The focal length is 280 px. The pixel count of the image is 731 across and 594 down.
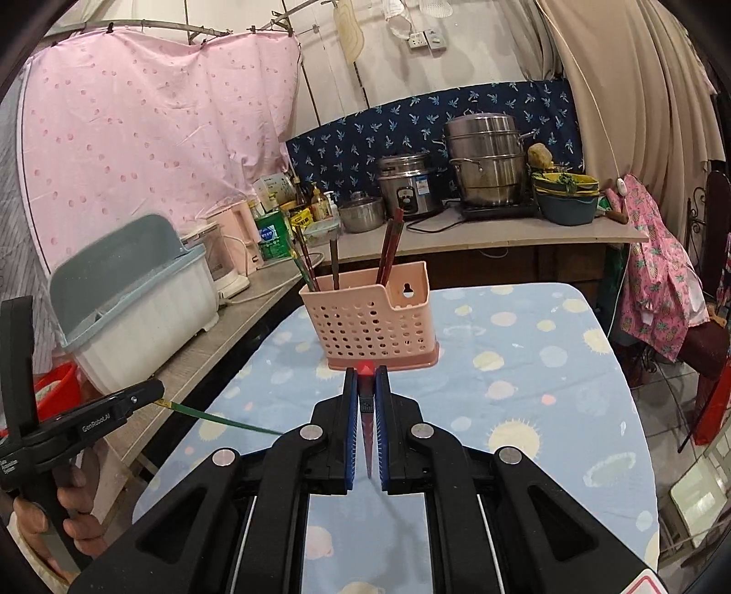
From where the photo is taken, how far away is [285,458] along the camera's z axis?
0.205 ft

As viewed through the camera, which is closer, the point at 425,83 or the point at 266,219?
the point at 266,219

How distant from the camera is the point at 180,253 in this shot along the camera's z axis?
0.621 m

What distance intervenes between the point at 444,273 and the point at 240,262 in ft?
2.187

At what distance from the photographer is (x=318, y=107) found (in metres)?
1.225

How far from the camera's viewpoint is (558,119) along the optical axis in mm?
779

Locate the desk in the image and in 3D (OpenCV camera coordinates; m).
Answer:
[571, 402], at (0.254, 0.119, 0.271)

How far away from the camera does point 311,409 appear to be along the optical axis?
399 millimetres

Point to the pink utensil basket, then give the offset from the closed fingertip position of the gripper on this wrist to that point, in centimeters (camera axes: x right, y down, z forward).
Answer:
[373,320], offset (0.7, -1.8, 26.9)

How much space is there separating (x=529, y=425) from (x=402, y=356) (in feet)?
0.694

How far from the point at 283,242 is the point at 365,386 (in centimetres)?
95.2

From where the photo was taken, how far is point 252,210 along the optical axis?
1149 mm

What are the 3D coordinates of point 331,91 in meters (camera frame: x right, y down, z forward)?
(-0.189, -1.124, 1.159)

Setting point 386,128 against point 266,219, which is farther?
point 386,128

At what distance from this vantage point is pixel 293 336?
59.6 centimetres

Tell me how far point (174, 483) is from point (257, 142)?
1.323 meters

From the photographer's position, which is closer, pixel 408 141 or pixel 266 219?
pixel 266 219

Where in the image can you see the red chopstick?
(367, 427)

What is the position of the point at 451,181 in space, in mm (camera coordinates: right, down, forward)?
(386, -579, 1182)

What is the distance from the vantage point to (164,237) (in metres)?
0.593
